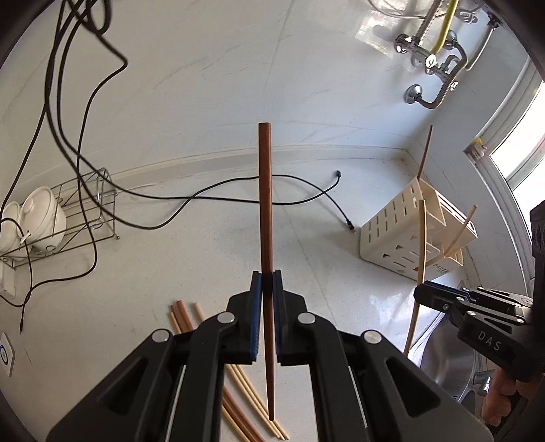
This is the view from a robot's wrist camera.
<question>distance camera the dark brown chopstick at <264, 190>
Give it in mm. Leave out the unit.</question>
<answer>114</answer>
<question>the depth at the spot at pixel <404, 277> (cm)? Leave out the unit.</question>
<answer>37.1</answer>
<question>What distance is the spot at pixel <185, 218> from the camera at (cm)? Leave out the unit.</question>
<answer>32.5</answer>
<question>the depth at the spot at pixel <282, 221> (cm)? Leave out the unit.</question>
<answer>36.6</answer>
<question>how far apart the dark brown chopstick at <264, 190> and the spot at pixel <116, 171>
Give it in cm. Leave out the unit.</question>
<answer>32.1</answer>
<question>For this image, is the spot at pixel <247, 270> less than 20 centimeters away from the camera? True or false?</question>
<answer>False.</answer>
